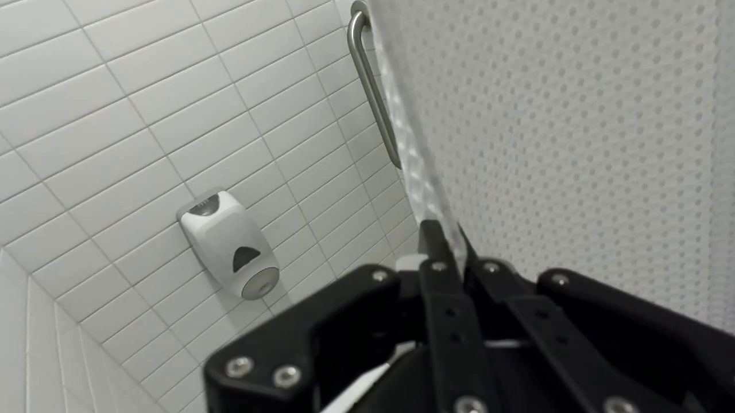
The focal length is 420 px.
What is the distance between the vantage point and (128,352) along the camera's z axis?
1.072m

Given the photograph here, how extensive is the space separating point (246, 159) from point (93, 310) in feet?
1.679

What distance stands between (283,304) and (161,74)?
2.448 feet

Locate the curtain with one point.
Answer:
(575, 132)

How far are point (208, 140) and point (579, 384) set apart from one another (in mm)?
1089

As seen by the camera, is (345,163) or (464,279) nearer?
(464,279)

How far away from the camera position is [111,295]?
1.012 meters

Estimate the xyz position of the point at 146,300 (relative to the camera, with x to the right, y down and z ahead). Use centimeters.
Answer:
(-56.2, 23.7, 106.6)

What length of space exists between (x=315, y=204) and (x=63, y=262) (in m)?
0.641

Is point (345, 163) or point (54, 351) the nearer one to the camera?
point (54, 351)

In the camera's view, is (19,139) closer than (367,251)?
Yes

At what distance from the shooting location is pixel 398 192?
149.5 centimetres

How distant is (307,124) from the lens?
1205 millimetres

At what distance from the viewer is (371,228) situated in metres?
1.467

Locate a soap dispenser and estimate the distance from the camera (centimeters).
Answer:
(229, 246), 103.4 centimeters

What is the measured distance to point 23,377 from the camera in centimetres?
59.3

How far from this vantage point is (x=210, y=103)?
1034 millimetres

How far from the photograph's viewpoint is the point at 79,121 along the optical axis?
889mm

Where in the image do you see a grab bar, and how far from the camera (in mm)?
[373,91], 1202 mm

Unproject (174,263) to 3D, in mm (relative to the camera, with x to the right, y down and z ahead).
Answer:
(-498, 143, 1080)
